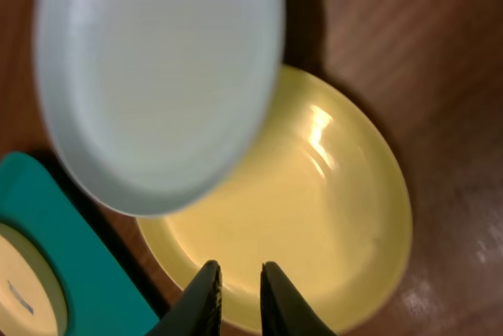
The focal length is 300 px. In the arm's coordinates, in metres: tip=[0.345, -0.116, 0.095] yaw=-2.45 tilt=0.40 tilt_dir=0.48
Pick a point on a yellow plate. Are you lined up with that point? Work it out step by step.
Yellow plate: at (317, 215)
Going straight down, the gripper lands at: (304, 173)
Error right in the picture ~ 0.010 m
Error up in the picture ~ -0.026 m
Picture right, in the arm's axes = (cos(yaw), sin(yaw)) = (cos(-2.45), sin(-2.45)) = (-0.770, -0.638)
Picture up, in the arm's axes = (-sin(yaw), cos(yaw)) = (0.638, -0.770)
Move = error right * picture right + error up * picture up = 0.010 * (-0.770, -0.638) + (-0.026) * (0.638, -0.770) = (-0.024, 0.014) m
New position = tip + move = (0.345, -0.116) + (-0.024, 0.014) = (0.321, -0.102) m
Length of the move = sqrt((-0.024)**2 + 0.014**2) = 0.028 m
Lined up (within 0.02 m)? 0.028 >= 0.02, so no
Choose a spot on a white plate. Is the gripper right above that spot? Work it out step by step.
White plate: at (159, 93)
Going straight down, the gripper lands at: (304, 173)
Error right in the picture ~ -0.101 m
Error up in the picture ~ 0.042 m
Picture right, in the arm's axes = (cos(yaw), sin(yaw)) = (cos(-2.45), sin(-2.45)) = (-0.770, -0.638)
Picture up, in the arm's axes = (-sin(yaw), cos(yaw)) = (0.638, -0.770)
Move = error right * picture right + error up * picture up = -0.101 * (-0.770, -0.638) + 0.042 * (0.638, -0.770) = (0.105, 0.032) m
New position = tip + move = (0.345, -0.116) + (0.105, 0.032) = (0.450, -0.084) m
Length of the move = sqrt(0.105**2 + 0.032**2) = 0.110 m
Lined up (within 0.02 m)? 0.110 >= 0.02, so no
